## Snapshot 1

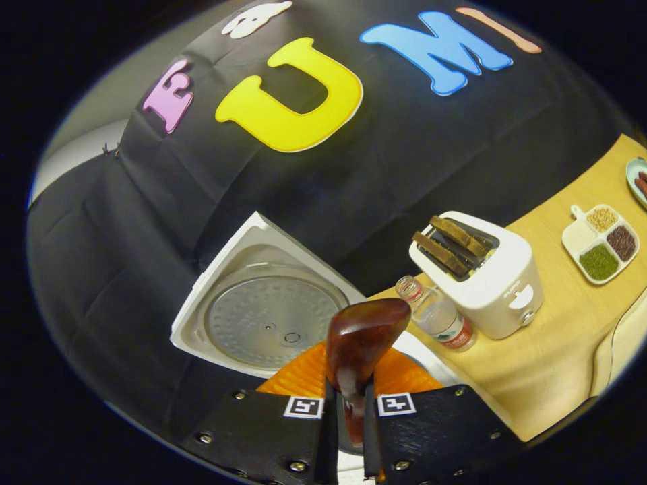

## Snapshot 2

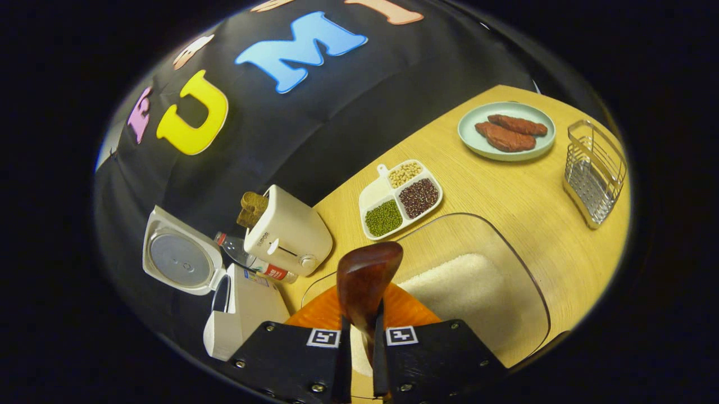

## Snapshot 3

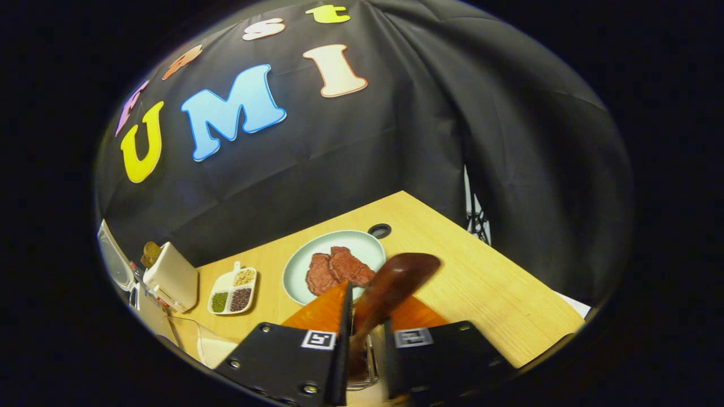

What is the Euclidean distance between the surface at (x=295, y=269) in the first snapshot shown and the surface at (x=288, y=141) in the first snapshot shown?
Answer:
Straight-line distance, the surface at (x=295, y=269) in the first snapshot shown to the surface at (x=288, y=141) in the first snapshot shown: 36.3 centimeters.
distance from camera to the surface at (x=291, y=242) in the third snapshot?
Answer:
The surface at (x=291, y=242) in the third snapshot lies at roughly 44.6 centimeters from the camera.
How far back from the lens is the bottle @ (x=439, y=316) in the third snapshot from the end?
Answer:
Relative to the camera, the bottle @ (x=439, y=316) in the third snapshot from the end sits at a depth of 22.7 centimeters.
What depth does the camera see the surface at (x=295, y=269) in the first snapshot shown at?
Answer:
From the look of it, the surface at (x=295, y=269) in the first snapshot shown is 21.0 centimeters from the camera.
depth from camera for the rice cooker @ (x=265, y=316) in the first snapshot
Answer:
The photo places the rice cooker @ (x=265, y=316) in the first snapshot at a depth of 22.7 centimeters.
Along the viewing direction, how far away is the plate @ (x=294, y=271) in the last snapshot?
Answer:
The plate @ (x=294, y=271) in the last snapshot appears at a camera distance of 32.3 centimeters.
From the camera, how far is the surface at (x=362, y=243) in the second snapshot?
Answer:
From the look of it, the surface at (x=362, y=243) in the second snapshot is 33.0 centimeters from the camera.
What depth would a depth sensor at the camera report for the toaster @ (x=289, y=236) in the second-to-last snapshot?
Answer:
The toaster @ (x=289, y=236) in the second-to-last snapshot appears at a camera distance of 28.0 centimeters.
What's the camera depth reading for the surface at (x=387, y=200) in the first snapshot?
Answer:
The camera is separated from the surface at (x=387, y=200) in the first snapshot by 46.6 centimeters.
